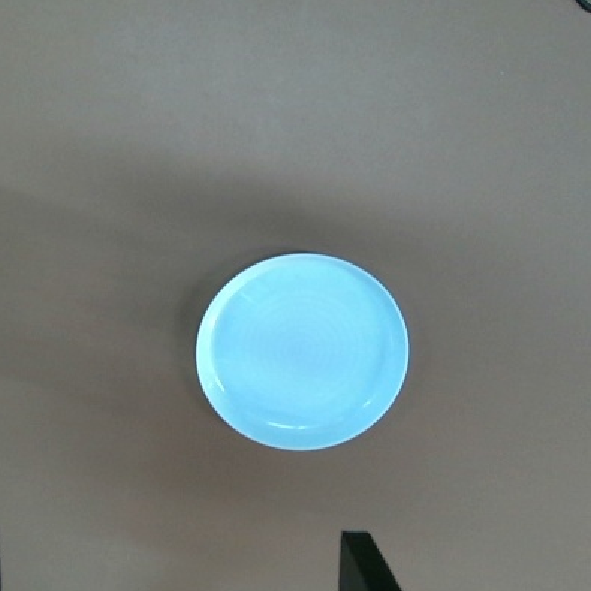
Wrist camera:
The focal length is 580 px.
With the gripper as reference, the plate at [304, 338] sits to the right.
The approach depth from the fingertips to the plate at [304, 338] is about 14.1 in.
